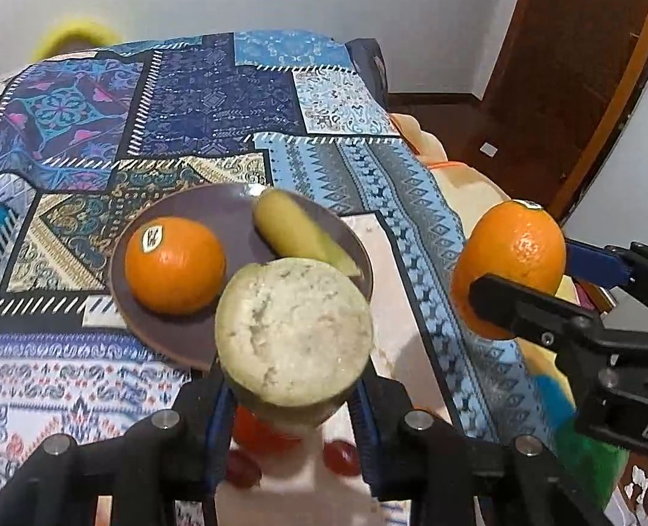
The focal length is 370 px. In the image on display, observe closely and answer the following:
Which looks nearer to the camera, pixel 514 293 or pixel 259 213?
pixel 514 293

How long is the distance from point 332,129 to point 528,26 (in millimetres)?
1886

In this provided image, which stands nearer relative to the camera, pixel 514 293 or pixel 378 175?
pixel 514 293

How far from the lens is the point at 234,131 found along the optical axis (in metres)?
0.403

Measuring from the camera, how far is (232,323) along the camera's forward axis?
0.078m

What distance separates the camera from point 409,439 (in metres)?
0.074

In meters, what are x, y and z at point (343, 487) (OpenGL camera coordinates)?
(0.014, -0.131, -0.189)

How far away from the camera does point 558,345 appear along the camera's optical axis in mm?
105

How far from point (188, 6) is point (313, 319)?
4.334ft

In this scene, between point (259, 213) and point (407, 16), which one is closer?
point (259, 213)

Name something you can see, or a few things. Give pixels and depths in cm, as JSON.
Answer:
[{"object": "plate", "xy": [173, 343], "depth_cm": 20.7}]

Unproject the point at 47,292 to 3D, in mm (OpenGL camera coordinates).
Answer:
(-206, -23, -221)

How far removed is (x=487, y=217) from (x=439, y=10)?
5.991 feet

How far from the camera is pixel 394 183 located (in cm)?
37.9

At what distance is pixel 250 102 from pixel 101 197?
226 millimetres

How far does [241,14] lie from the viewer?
1084mm

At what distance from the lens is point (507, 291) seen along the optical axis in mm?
125

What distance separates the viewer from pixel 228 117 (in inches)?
16.26
